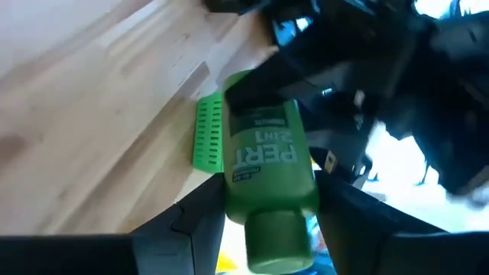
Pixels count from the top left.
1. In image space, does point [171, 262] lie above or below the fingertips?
below
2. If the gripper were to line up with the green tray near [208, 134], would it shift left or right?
left
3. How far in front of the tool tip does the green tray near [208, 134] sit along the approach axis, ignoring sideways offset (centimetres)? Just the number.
17.4
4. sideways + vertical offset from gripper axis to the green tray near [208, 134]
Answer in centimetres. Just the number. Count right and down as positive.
-5.9, 4.0
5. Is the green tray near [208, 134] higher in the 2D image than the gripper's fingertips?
yes
